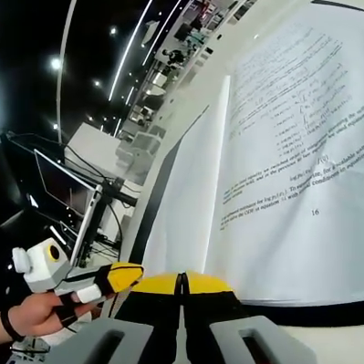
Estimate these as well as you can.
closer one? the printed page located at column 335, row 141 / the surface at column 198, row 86 The printed page located at column 335, row 141
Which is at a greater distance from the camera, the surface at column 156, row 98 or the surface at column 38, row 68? The surface at column 156, row 98
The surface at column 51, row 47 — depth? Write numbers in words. One hundred ninety-three centimetres
